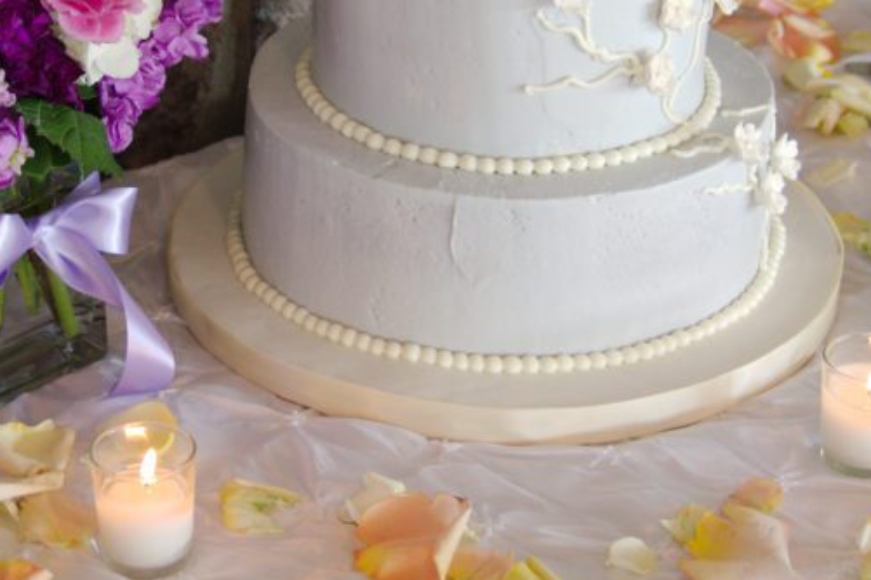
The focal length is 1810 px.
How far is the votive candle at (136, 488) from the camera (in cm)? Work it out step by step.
Endpoints: (144, 419), (144, 577)
Real size ≈ 9.6 cm
Size in pixels = 577 − 419 = 158 px
Distance = focal length × real size ÷ size in pixels = 1810 × 9.6 ÷ 158 = 110.0 cm
